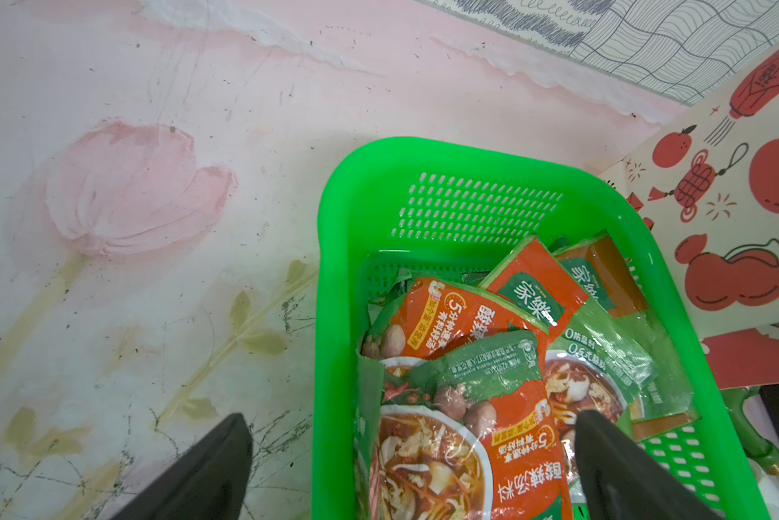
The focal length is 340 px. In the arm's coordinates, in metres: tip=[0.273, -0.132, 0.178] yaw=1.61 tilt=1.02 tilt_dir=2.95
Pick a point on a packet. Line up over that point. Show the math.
Packet: at (461, 476)
Where the gripper would land: (371, 434)
Offset right in the picture ≈ 0.064 m
Offset up in the picture ≈ -0.018 m
Picture right, in the arm's axes = (cos(yaw), sin(yaw)) = (cos(1.61), sin(1.61)) = (-0.039, 0.999)
Picture up, in the arm's axes = (-sin(yaw), cos(yaw)) = (-0.999, -0.039)
Move = offset right × picture right + offset up × picture up = 0.064 × (-0.039, 0.999) + (-0.018) × (-0.999, -0.039) = (0.015, 0.065) m
Target = tip + move = (0.273, -0.132) + (0.015, 0.065) = (0.288, -0.067) m
Distance to move = √(0.015² + 0.065²) = 0.067 m
Lined up already (within 0.02 m)? 0.067 ≥ 0.02, so no
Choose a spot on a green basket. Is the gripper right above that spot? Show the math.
Green basket: at (427, 205)
Where the gripper would land: (371, 434)
Offset right in the picture ≈ 0.048 m
Offset up in the picture ≈ 0.147 m
Picture right, in the arm's axes = (cos(yaw), sin(yaw)) = (cos(1.61), sin(1.61)) = (-0.039, 0.999)
Picture up, in the arm's axes = (-sin(yaw), cos(yaw)) = (-0.999, -0.039)
Move = offset right × picture right + offset up × picture up = 0.048 × (-0.039, 0.999) + 0.147 × (-0.999, -0.039) = (-0.149, 0.042) m
Target = tip + move = (0.273, -0.132) + (-0.149, 0.042) = (0.124, -0.090) m
Distance to move = √((-0.149)² + 0.042²) = 0.155 m
Lined up (within 0.02 m)? 0.155 ≥ 0.02, so no
